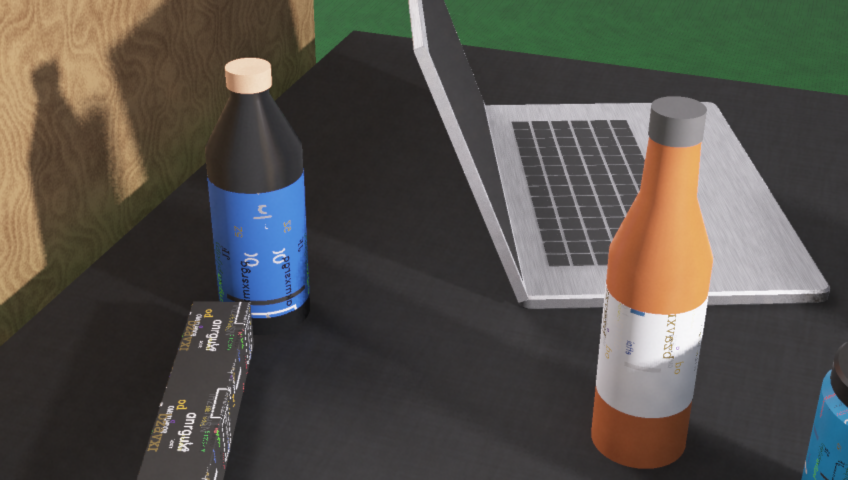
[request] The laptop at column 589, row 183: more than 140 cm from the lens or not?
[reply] No.
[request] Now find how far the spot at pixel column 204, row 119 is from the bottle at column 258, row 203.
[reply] About 41.7 cm.
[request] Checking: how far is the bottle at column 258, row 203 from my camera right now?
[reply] About 81.5 cm.
